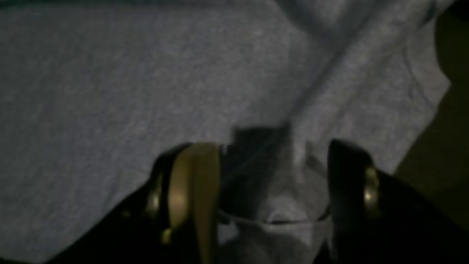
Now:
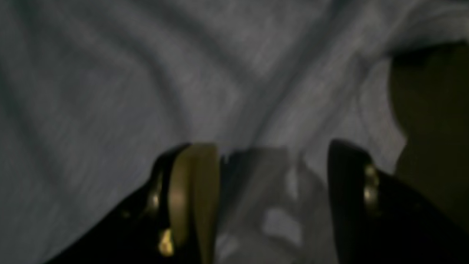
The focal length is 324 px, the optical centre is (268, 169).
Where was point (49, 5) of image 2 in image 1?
out of view
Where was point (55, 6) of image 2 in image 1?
out of view
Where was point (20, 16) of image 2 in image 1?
out of view
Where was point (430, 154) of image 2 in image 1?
out of view
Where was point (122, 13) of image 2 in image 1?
out of view
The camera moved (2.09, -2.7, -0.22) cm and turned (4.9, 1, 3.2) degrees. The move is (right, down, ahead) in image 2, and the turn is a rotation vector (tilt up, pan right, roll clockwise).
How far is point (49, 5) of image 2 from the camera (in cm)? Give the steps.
Match in image 1: out of view, so can't triangulate
Depth by eye ≈ 21.6 cm
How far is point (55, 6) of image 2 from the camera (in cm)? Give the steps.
Match in image 1: out of view, so can't triangulate
Depth by eye ≈ 21.7 cm
